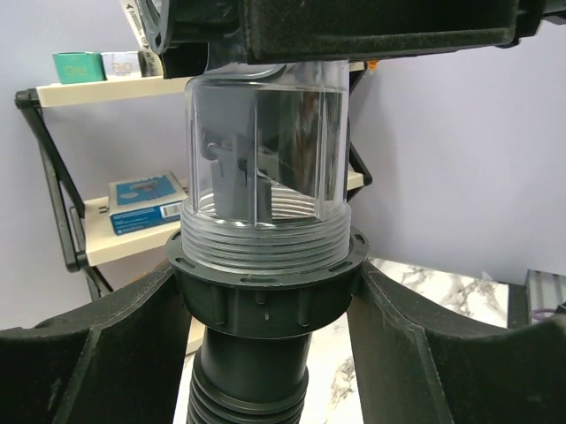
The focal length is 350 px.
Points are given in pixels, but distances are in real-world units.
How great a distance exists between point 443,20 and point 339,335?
0.567m

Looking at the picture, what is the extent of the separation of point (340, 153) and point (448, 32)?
4.3 centimetres

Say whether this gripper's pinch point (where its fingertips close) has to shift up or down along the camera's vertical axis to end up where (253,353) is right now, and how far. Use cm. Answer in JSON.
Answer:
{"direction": "down", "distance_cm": 2.6}

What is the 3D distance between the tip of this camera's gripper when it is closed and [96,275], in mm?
442

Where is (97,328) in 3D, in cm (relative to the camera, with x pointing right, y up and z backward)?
(-3.9, -2.3, -7.2)

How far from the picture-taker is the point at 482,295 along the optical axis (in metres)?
0.659

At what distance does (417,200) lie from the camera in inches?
29.98

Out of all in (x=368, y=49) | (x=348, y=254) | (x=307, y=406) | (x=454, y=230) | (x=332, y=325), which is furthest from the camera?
(x=454, y=230)

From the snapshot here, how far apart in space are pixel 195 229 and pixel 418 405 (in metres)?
0.072

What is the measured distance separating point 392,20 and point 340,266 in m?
0.069

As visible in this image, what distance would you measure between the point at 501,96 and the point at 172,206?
592 mm

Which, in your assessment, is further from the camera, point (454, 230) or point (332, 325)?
point (454, 230)

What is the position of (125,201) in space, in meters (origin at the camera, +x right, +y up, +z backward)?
(-0.250, 0.023, -0.538)

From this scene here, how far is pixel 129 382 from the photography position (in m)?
0.083

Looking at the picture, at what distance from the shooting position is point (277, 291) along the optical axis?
0.315ft

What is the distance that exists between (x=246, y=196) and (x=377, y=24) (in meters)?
0.055

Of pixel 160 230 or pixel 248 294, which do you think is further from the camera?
pixel 160 230

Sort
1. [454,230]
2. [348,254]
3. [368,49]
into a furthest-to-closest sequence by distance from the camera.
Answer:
[454,230] > [348,254] > [368,49]

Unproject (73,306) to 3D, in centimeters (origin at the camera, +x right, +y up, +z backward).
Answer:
(-41.4, -17.6, -67.0)

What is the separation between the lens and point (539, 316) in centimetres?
59.1

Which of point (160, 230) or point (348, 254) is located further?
point (160, 230)

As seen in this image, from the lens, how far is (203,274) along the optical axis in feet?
0.321

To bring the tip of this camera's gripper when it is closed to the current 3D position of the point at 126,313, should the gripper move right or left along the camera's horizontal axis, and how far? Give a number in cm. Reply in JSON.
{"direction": "left", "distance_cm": 3.2}

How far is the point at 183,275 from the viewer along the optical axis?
104 mm

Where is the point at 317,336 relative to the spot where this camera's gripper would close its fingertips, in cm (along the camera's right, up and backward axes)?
(6.2, -19.0, -44.7)

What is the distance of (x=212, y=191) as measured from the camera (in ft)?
0.327

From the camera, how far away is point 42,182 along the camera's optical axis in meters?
0.591
